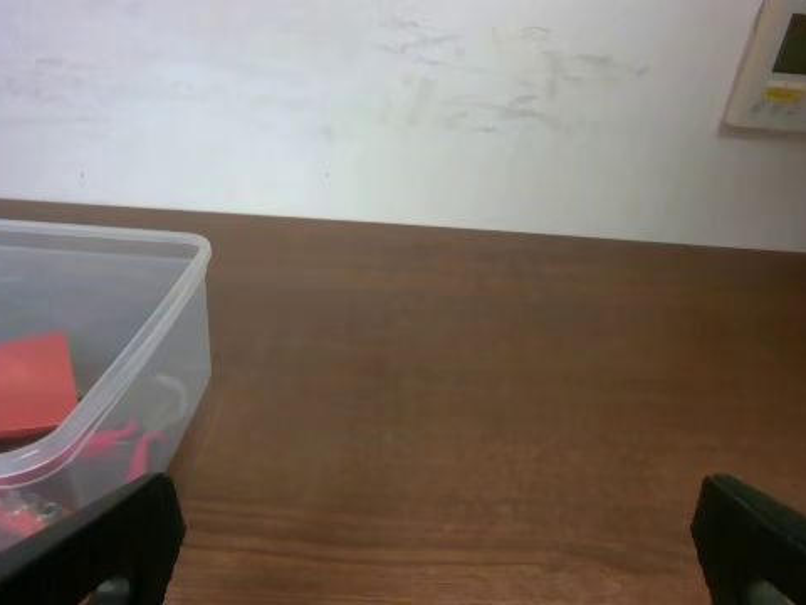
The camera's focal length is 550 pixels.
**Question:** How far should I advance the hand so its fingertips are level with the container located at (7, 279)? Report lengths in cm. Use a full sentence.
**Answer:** The axial distance from the jaws to the container located at (7, 279) is 23.9 cm.

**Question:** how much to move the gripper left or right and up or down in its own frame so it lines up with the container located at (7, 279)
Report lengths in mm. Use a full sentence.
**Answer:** To line the gripper up with the container located at (7, 279) in its own frame, it should move 268 mm to the left and 57 mm down.

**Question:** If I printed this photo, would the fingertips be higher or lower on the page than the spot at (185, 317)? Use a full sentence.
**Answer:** The fingertips are lower in the photo.

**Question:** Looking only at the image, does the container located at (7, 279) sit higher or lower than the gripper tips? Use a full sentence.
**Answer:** The container located at (7, 279) is higher in the image.

